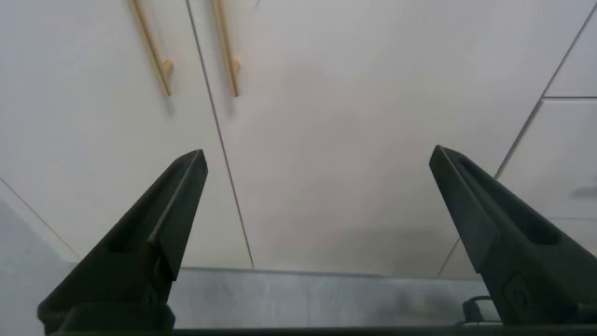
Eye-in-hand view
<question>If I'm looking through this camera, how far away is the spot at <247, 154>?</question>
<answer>453 mm</answer>
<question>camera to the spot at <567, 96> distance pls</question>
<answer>357 mm</answer>
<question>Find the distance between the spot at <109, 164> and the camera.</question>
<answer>488 mm</answer>
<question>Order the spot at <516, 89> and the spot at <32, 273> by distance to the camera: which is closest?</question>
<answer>the spot at <516, 89></answer>
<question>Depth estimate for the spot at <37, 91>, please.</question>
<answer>396 mm</answer>
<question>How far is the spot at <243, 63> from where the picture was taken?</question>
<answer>350 mm</answer>
